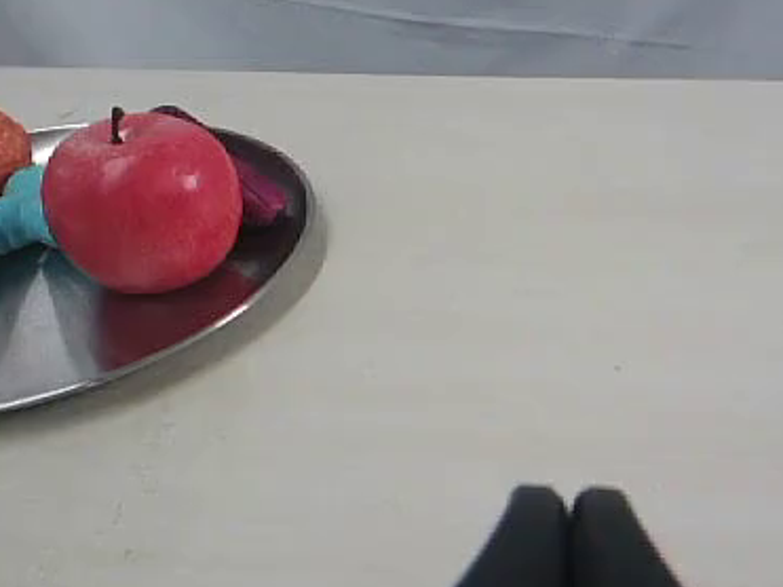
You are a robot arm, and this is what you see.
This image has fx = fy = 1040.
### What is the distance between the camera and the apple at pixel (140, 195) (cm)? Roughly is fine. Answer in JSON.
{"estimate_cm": 44}

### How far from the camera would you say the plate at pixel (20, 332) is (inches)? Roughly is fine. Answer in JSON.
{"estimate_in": 18}

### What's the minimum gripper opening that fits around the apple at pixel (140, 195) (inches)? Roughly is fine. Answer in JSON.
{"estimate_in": 3}

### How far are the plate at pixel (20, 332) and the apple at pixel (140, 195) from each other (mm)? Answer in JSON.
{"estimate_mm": 81}

